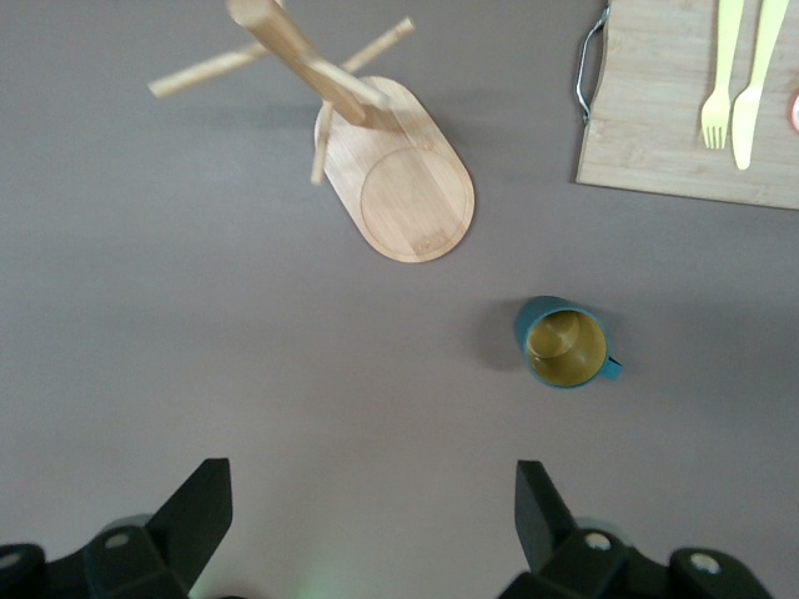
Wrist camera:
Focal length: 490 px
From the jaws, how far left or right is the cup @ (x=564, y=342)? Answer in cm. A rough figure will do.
right by 20 centimetres
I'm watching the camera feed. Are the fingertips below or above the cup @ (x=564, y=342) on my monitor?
below
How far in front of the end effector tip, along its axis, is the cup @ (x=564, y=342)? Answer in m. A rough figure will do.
0.39 metres
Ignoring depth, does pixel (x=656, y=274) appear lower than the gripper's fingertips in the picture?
no
